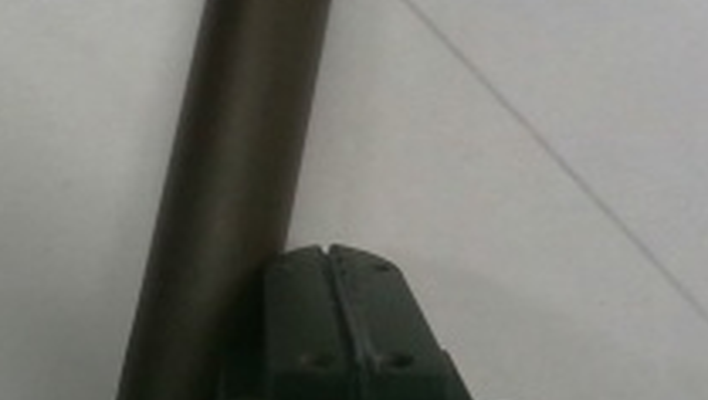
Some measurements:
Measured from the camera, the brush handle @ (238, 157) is 3.6 inches away.
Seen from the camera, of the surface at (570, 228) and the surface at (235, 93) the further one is the surface at (570, 228).
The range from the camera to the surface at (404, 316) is 3.3 inches.
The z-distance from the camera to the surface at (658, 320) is 4.6 inches.
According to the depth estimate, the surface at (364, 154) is 4.7 inches from the camera.
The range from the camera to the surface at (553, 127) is 4.8 inches.
